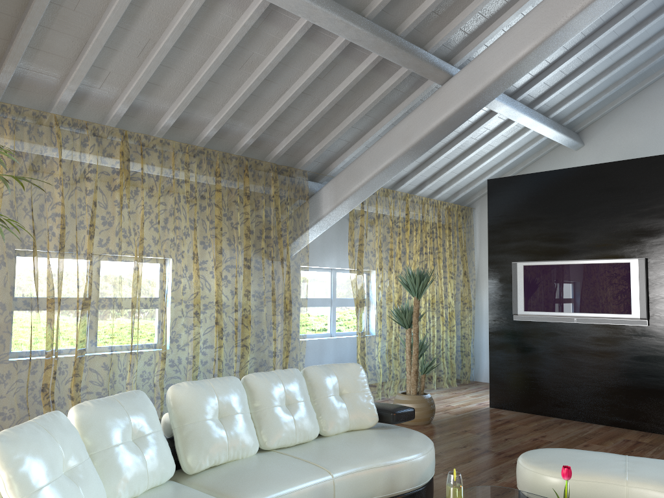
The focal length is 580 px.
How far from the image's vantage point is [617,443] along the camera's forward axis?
194 inches

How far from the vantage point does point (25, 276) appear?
29.6 feet

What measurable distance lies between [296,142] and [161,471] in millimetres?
3904

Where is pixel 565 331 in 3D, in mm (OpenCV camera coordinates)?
(2415, 856, 5956)

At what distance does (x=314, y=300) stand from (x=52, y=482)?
222 inches

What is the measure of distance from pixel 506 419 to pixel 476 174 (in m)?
3.48

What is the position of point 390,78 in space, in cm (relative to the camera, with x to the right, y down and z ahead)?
(55, -161, 540)

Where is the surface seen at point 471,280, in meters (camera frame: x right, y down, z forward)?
(3.81, 0.86, 15.76)

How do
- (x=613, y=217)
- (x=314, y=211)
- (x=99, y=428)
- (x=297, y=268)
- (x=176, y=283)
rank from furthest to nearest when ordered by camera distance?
(x=297, y=268)
(x=176, y=283)
(x=314, y=211)
(x=613, y=217)
(x=99, y=428)

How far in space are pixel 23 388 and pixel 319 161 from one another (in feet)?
19.3

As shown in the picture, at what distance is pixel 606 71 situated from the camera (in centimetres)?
654

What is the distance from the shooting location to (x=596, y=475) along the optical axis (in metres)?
2.93

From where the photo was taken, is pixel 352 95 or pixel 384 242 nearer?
pixel 352 95

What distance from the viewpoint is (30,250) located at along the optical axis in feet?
30.1

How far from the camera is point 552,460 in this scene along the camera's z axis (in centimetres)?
315

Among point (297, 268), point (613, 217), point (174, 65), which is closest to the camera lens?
point (174, 65)

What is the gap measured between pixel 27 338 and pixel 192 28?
6665 mm

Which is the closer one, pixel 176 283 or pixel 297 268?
pixel 176 283

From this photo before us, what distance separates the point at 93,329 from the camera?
30.2 ft

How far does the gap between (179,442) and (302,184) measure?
29.2 ft

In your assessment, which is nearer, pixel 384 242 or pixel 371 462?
pixel 371 462

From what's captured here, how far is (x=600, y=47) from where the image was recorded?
6.08 metres

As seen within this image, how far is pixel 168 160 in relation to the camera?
10056 millimetres
